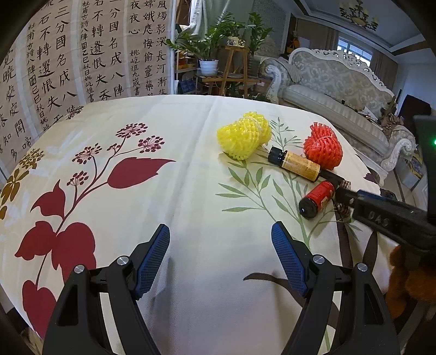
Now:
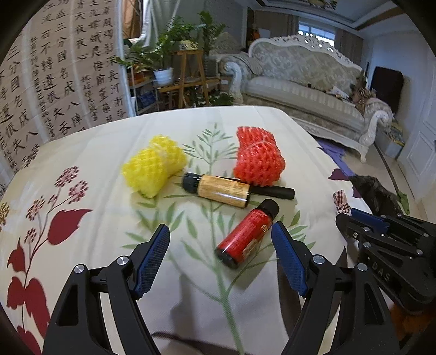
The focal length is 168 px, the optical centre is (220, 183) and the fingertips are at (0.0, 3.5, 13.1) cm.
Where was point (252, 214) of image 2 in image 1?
[324, 183]
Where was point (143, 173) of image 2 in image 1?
[248, 136]
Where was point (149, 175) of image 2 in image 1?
[251, 139]
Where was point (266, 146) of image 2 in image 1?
[334, 140]
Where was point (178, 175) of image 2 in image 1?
[258, 148]
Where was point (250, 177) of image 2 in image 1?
[321, 158]
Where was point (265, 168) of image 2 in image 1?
[332, 154]
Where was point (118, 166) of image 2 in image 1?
[196, 131]
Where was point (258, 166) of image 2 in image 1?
[328, 152]
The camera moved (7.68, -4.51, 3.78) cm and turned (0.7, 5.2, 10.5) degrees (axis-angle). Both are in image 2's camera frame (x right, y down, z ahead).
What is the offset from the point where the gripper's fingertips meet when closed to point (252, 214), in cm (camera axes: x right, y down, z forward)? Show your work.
Match in image 1: (324, 183)
Lens distortion: too large to triangulate
Depth by eye ≈ 14.1 cm
Right of the camera = (x - centre x) · depth / focal length = (252 - 220) · 14.1 / 168 = 2.7 cm
Down from the camera = (y - centre y) · depth / focal length = (214 - 183) · 14.1 / 168 = 2.6 cm
Offset = (right, down, depth) - fingertips = (2.7, 2.6, 14.1) - (0.0, 3.5, 13.1) = (2.7, -0.9, 1.0) cm
Between the fingers? maybe
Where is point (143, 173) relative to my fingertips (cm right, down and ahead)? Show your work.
Match in image 1: (248, 136)
Lens distortion: too large to triangulate
Depth by eye ≈ 14.7 cm
Right of the camera ≈ -7.3 cm
Down from the camera ≈ -1.0 cm
Offset = (right, down, depth) - fingertips = (-7.3, -1.0, 14.7) - (0.0, 3.5, 13.1) = (-7.3, -4.5, 1.6) cm
Between the fingers? no
